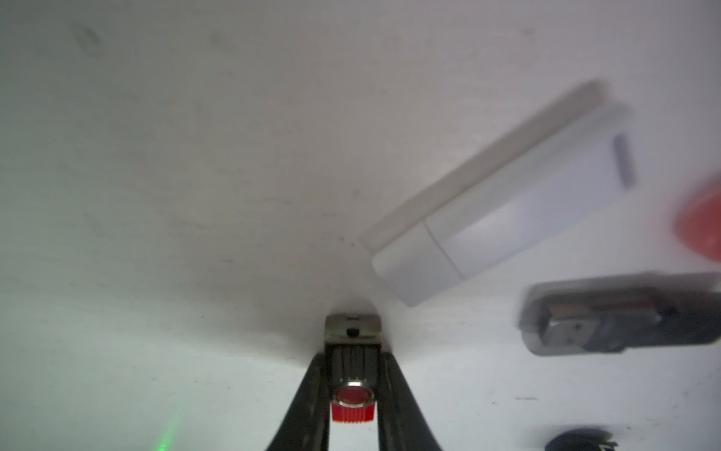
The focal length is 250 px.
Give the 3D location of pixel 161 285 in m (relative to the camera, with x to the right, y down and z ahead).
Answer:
(-0.059, 0.018, 0.075)

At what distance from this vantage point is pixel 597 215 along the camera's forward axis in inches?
2.40

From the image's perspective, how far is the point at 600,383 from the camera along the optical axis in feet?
0.339

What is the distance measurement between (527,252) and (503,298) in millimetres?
18

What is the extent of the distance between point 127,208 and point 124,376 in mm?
84

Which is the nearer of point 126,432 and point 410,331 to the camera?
point 410,331

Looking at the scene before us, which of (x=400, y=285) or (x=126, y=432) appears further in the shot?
(x=126, y=432)

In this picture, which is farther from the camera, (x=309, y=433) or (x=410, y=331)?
(x=410, y=331)

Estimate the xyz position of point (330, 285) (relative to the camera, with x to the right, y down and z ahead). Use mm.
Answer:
(-8, 17, 75)

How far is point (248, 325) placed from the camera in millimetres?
85

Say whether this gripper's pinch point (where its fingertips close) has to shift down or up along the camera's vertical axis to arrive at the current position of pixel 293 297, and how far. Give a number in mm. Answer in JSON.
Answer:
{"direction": "up", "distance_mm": 29}

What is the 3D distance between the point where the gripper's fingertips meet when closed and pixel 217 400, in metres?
0.070

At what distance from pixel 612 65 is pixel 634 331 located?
0.233ft

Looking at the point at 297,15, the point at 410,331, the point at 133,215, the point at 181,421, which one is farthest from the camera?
the point at 181,421

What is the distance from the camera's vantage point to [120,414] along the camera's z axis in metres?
0.121

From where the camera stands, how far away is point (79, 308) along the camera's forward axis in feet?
0.265

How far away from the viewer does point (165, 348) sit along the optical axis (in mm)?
92

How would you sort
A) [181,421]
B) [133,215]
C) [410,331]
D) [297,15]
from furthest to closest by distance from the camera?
[181,421], [410,331], [133,215], [297,15]

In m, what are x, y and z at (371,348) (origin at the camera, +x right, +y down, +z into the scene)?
(0.004, 0.038, 0.082)

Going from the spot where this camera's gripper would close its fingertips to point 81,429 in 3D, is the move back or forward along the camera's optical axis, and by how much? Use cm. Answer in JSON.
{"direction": "forward", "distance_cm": 3.4}

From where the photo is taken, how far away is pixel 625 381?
0.102m

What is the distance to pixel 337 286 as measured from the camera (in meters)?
0.075

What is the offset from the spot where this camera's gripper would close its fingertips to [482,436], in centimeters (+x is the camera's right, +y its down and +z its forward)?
(6.5, 5.4, 3.7)

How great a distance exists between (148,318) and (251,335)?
33mm

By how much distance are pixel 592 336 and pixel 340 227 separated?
0.266 ft

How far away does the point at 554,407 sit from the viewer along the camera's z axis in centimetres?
11.5

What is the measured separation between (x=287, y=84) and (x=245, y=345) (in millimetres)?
84
